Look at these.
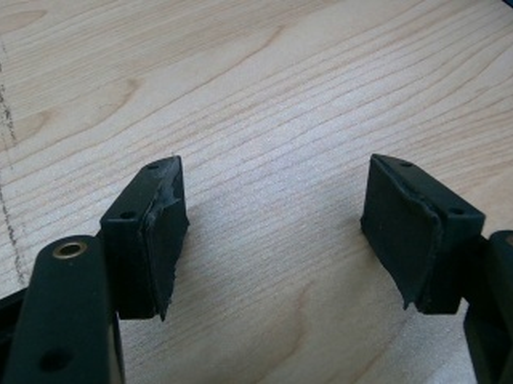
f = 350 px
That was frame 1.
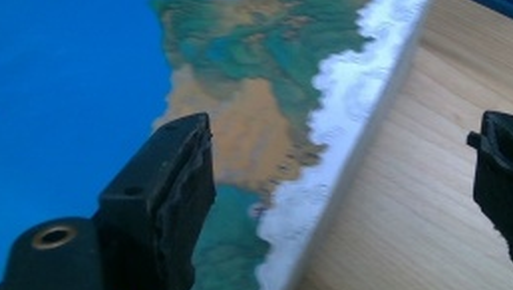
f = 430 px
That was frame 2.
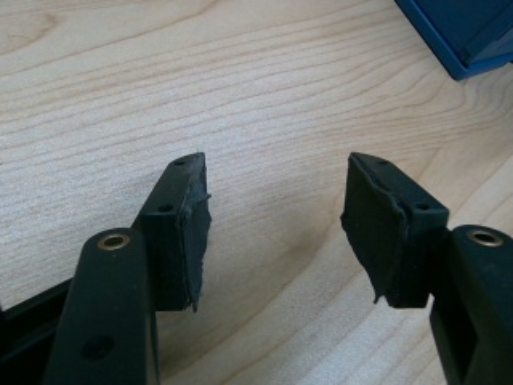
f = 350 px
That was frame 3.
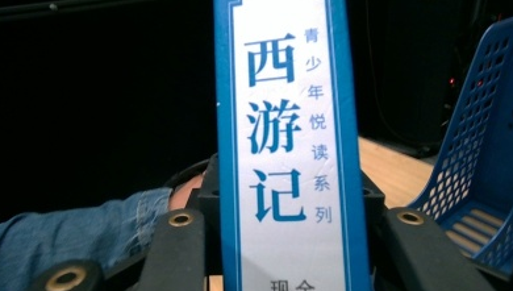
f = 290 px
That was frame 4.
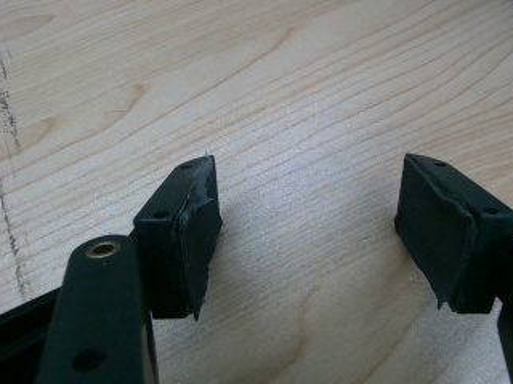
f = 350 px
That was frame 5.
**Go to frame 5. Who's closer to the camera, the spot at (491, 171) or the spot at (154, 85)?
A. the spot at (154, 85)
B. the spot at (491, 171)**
B

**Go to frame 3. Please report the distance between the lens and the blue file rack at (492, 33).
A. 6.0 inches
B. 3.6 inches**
A

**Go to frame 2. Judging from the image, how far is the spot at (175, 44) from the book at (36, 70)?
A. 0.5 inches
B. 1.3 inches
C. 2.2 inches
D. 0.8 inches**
C

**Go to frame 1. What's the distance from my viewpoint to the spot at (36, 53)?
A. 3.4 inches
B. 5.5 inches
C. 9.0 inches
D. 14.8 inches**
B

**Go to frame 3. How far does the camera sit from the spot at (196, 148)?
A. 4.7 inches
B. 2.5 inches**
A

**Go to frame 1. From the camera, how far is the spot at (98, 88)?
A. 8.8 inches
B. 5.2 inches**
B

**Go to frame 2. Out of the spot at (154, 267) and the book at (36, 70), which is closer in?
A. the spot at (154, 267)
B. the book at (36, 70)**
A

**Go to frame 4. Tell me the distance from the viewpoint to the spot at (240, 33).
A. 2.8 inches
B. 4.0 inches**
A

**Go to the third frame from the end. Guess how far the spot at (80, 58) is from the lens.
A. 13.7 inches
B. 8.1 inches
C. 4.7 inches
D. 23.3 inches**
C

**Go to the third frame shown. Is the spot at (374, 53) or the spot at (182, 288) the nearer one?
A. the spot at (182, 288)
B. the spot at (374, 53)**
A

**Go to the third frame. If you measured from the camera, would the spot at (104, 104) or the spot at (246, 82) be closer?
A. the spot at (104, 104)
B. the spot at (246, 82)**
A

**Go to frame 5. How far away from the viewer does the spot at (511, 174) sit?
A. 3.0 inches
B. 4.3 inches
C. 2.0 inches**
B

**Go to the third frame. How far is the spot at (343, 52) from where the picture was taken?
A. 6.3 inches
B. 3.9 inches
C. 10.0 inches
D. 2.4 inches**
A

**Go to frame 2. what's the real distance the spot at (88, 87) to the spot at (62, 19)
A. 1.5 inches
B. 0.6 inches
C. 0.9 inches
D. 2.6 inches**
A

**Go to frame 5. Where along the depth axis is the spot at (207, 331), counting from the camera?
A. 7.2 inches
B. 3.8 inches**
B

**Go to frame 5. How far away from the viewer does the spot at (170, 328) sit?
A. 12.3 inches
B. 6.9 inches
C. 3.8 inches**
C

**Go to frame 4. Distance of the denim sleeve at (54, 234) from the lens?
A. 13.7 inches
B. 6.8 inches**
A

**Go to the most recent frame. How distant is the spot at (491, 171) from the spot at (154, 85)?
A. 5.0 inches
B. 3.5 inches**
A

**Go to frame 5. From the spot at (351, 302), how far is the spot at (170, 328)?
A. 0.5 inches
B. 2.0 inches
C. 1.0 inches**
B

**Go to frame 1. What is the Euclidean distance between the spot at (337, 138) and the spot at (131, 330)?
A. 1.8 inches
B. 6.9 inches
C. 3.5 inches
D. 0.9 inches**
C

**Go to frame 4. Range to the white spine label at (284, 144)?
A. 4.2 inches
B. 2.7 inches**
B

